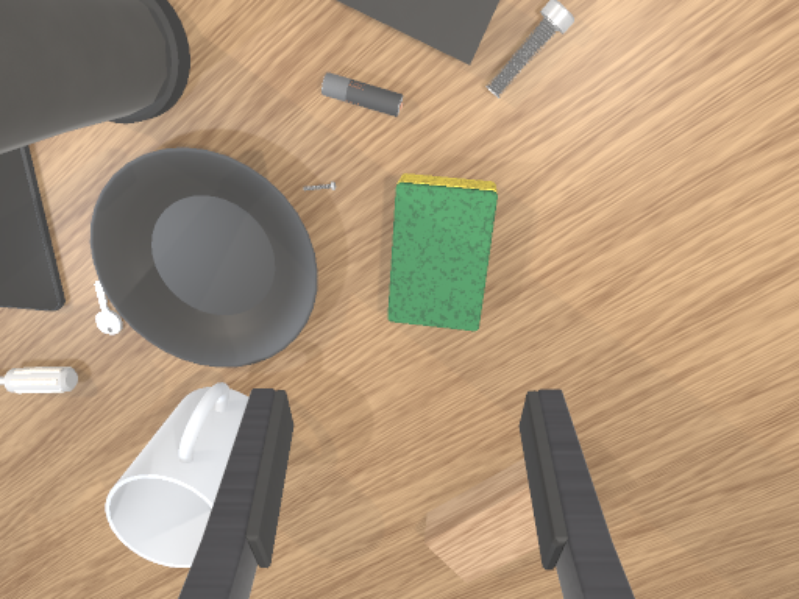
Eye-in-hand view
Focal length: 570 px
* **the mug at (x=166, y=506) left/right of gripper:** left
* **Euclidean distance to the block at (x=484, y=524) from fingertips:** 40.7 cm
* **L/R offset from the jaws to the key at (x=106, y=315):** 24.0 cm left
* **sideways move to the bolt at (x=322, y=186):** 5.7 cm left
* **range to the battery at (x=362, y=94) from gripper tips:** 29.5 cm
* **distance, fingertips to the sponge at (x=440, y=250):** 27.9 cm
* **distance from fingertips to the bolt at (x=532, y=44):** 29.8 cm
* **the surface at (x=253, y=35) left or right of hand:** left
